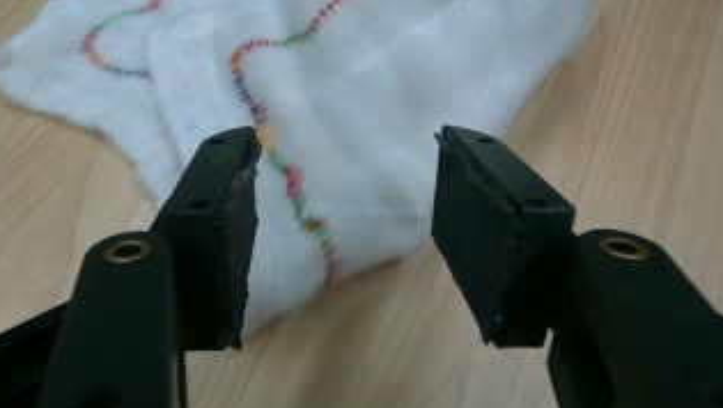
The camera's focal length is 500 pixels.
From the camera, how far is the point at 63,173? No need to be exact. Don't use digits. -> Fifteen centimetres.
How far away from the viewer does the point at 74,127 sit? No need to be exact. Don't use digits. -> Sixteen centimetres.
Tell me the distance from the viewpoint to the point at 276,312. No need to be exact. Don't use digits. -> Fourteen centimetres.
